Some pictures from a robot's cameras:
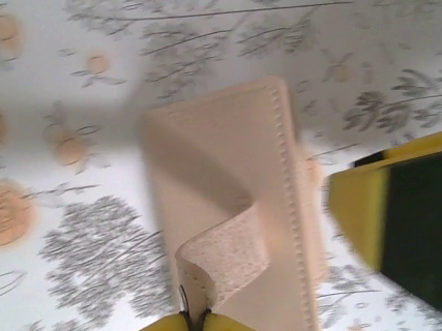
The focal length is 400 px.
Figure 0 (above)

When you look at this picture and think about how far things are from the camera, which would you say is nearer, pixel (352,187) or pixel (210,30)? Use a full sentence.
Between pixel (210,30) and pixel (352,187), the nearer to the camera turns out to be pixel (352,187).
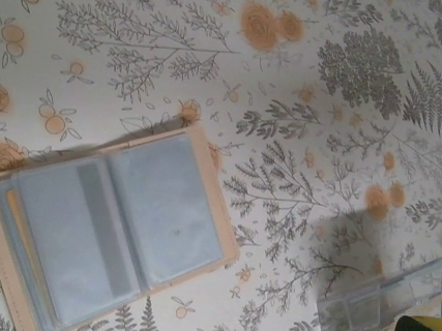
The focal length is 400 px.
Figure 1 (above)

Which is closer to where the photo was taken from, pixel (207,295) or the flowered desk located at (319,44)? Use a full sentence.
Between pixel (207,295) and the flowered desk located at (319,44), the one closer to the camera is pixel (207,295).
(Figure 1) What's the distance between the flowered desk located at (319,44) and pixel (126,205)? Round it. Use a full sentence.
distance from the flowered desk located at (319,44) to pixel (126,205) is roughly 27 centimetres
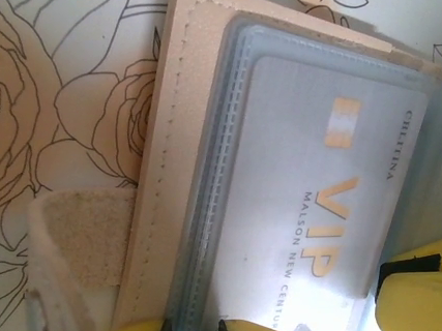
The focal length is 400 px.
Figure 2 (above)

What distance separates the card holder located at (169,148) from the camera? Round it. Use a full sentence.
In camera coordinates, the card holder located at (169,148) has a depth of 8 centimetres.
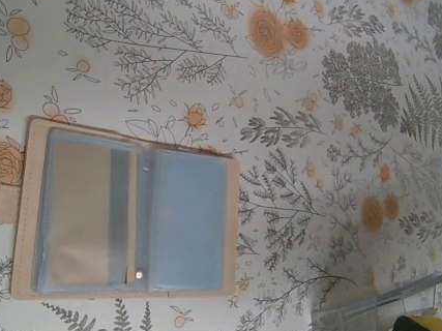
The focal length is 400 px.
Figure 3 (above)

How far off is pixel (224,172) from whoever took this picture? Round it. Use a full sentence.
Along the camera's viewing axis, pixel (224,172) is 30 centimetres out.
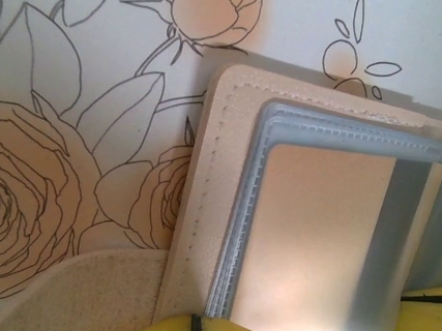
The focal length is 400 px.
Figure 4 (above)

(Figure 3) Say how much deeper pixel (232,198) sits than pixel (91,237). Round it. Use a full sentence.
The depth offset of pixel (232,198) relative to pixel (91,237) is 7 centimetres.
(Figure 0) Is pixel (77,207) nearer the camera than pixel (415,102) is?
yes
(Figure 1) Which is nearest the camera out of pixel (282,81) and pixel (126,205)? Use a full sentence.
The nearer to the camera, of pixel (282,81) and pixel (126,205), is pixel (126,205).
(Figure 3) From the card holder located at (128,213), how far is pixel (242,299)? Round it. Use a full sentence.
The 3D distance between the card holder located at (128,213) and pixel (242,299) comes to 12 centimetres.
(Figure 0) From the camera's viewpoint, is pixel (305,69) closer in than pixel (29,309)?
no
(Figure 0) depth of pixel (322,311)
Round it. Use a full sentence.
The camera is separated from pixel (322,311) by 22 centimetres.
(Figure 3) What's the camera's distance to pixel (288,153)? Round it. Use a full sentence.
Pixel (288,153) has a depth from the camera of 37 centimetres.
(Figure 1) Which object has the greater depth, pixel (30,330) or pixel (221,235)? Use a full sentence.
Seen from the camera, of pixel (30,330) and pixel (221,235) the further one is pixel (221,235).
